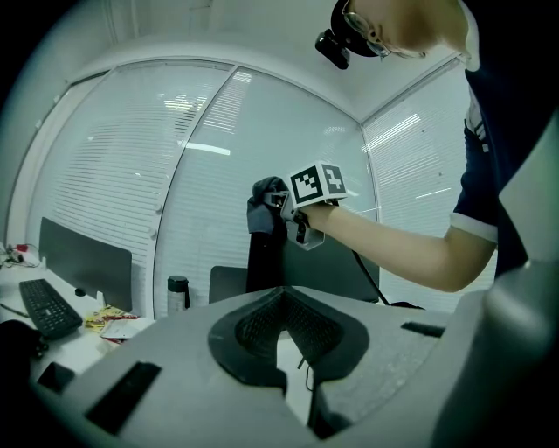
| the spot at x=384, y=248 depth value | 166mm |
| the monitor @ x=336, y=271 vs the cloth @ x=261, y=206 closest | The cloth |
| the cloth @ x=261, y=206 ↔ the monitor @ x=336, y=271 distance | 339mm |
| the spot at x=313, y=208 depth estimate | 239mm |
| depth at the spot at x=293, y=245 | 380mm |
